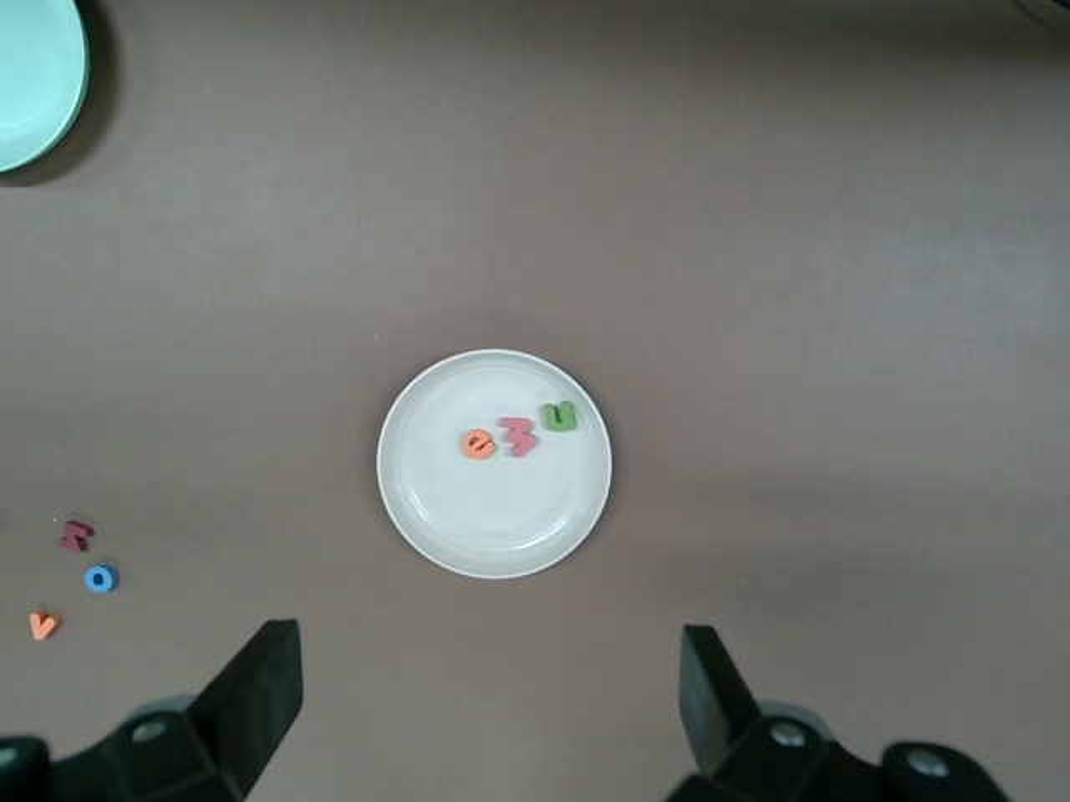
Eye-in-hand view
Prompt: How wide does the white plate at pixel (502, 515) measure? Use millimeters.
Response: about 199 mm

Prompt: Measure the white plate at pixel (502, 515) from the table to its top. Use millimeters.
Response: about 16 mm

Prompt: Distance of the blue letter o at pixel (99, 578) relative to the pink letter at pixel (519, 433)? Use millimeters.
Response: about 413 mm

